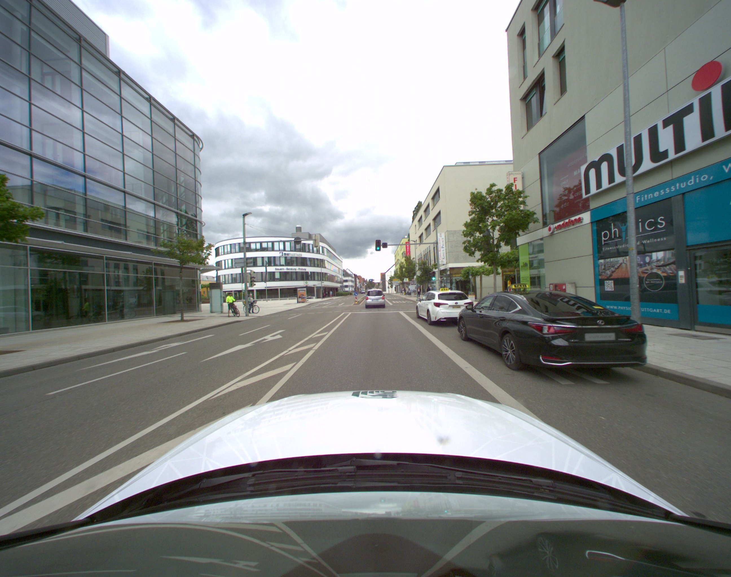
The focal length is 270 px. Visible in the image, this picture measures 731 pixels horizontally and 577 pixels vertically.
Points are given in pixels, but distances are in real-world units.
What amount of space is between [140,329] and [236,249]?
58740mm

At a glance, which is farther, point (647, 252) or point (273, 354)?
point (647, 252)

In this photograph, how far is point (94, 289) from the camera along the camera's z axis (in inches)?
1593

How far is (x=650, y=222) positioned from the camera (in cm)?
837

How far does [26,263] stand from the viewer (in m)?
13.2

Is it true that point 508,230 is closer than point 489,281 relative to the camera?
Yes

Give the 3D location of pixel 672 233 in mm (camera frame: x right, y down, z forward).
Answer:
(8524, -1501, 7725)

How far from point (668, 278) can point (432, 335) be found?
692 centimetres

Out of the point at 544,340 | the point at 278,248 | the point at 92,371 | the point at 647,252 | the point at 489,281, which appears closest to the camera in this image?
the point at 544,340

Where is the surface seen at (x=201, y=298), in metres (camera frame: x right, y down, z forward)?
(-41.89, 2.89, 67.82)

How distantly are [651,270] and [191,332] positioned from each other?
17759 mm

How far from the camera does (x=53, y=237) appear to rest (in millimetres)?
14141

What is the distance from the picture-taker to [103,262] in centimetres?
1666

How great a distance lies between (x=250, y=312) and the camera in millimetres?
24257

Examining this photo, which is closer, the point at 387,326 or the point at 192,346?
the point at 192,346

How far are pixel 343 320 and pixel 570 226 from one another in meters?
10.9

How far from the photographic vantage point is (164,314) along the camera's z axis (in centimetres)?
2159

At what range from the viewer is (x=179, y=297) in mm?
17739

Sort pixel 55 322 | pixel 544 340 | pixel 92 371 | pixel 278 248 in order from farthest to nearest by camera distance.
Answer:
pixel 278 248, pixel 55 322, pixel 92 371, pixel 544 340

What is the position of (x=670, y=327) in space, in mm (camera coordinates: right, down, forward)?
(8596, 1149, 7848)

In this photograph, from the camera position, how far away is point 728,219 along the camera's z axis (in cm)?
652

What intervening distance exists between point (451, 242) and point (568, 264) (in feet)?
64.4

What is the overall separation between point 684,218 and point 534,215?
645 cm
